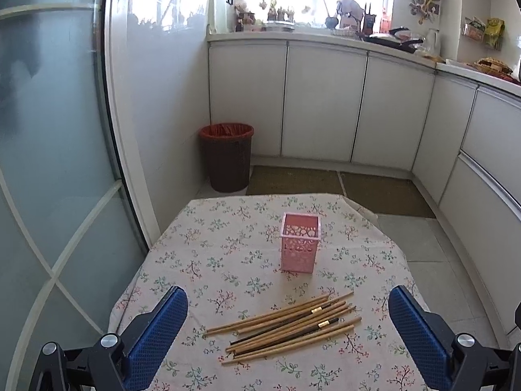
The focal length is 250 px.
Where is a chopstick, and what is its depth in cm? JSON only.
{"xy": [337, 330], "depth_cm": 40.3}
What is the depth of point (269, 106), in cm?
118.8
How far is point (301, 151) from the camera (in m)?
1.356
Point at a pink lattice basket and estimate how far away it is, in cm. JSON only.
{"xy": [299, 228], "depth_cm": 52.2}
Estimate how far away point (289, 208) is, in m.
0.670
